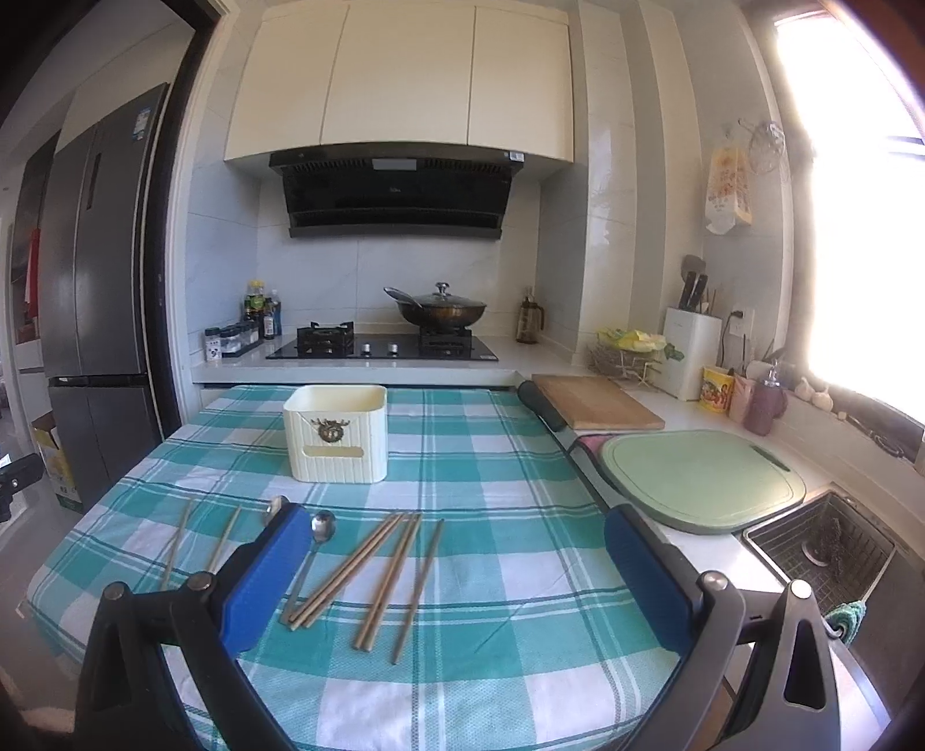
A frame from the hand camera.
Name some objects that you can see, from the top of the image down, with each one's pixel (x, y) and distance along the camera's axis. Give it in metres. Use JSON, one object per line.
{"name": "black range hood", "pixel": [384, 188], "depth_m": 1.155}
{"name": "black wok", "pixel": [441, 310], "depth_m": 1.127}
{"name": "white knife block", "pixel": [696, 335], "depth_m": 0.787}
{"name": "black gas stove", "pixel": [314, 341], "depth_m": 1.166}
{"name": "wooden cutting board", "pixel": [588, 402], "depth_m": 0.723}
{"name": "green cutting board", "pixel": [696, 482], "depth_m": 0.432}
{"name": "metal spoon", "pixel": [324, 521], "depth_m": 0.421}
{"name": "wooden chopstick", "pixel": [319, 600], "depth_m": 0.315}
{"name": "wooden chopstick", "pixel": [365, 641], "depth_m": 0.275}

